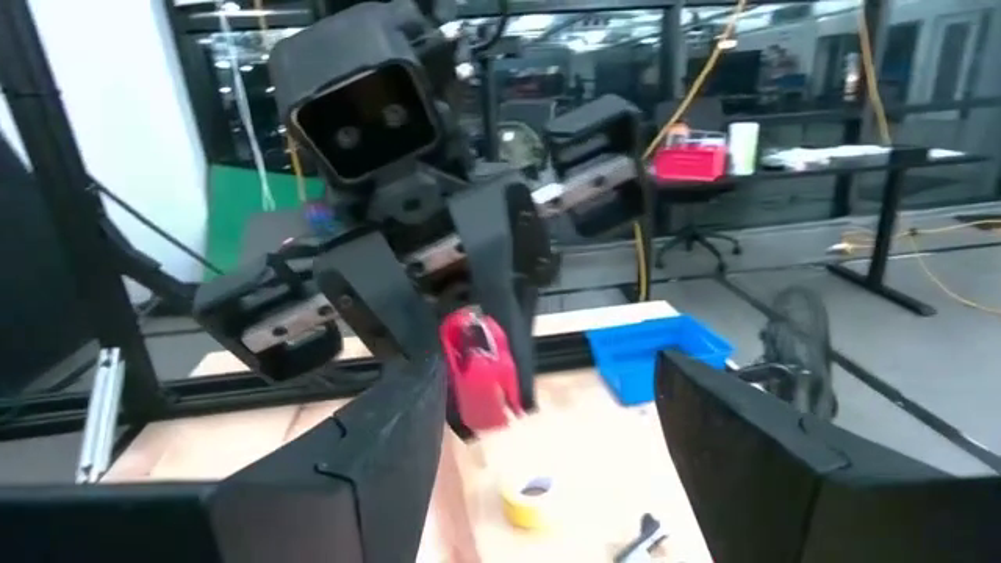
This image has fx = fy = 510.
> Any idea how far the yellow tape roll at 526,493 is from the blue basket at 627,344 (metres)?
0.282 metres.
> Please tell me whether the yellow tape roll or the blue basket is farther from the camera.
The blue basket.
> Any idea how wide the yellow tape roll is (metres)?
0.044 metres.
